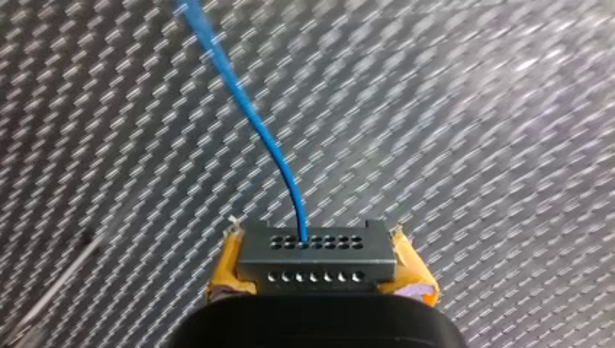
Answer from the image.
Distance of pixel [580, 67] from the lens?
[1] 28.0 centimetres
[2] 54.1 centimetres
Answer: [1] 28.0 centimetres
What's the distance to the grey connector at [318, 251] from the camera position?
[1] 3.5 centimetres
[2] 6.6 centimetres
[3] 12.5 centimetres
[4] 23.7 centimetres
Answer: [3] 12.5 centimetres
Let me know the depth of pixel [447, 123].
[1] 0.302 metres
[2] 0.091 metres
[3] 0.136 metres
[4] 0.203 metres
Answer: [1] 0.302 metres
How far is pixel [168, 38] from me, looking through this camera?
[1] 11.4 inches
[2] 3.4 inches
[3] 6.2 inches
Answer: [1] 11.4 inches
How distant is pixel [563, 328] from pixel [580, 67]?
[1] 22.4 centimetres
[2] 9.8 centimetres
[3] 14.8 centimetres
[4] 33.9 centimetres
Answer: [1] 22.4 centimetres
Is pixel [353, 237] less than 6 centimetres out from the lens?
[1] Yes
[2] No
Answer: [2] No
